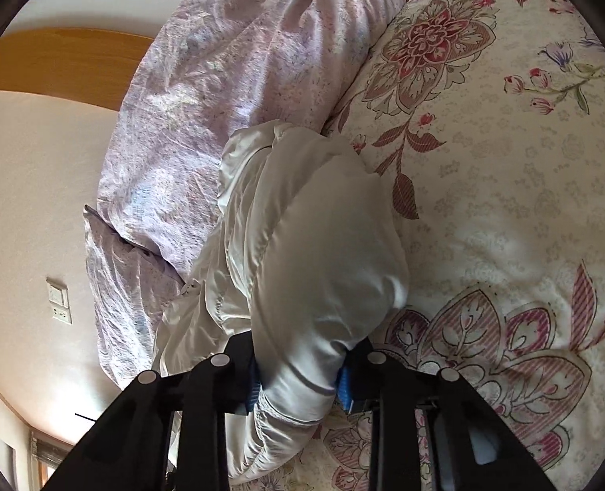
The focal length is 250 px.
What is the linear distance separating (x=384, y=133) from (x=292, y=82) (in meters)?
0.133

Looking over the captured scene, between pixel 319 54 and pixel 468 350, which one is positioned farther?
pixel 319 54

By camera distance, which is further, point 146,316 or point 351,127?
point 146,316

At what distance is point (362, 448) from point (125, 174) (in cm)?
44.7

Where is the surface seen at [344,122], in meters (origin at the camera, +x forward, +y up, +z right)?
(0.235, 0.130, 0.044)

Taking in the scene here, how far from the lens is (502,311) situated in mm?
74

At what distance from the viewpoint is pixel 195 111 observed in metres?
0.237

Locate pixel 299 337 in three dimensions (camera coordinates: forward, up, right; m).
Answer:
(0.077, -0.030, -0.001)

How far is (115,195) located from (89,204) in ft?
0.457

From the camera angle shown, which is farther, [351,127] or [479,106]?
[351,127]

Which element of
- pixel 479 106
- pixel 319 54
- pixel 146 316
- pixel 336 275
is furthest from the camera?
pixel 146 316

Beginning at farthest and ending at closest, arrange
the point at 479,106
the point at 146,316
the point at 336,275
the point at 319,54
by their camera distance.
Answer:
the point at 146,316 > the point at 319,54 > the point at 479,106 > the point at 336,275

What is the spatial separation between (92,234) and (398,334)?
1.744 feet

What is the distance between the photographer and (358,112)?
21.8 centimetres

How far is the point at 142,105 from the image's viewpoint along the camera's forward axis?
0.252 m

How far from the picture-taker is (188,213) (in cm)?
30.9

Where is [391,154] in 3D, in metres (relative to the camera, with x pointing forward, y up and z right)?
(0.164, 0.067, 0.065)

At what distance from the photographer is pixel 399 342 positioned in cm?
11.6

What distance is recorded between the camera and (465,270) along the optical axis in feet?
0.316

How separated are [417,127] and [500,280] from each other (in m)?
0.118

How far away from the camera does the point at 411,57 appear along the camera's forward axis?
165 millimetres

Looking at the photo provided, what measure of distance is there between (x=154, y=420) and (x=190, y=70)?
0.334m

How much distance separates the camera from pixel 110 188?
33.4 centimetres
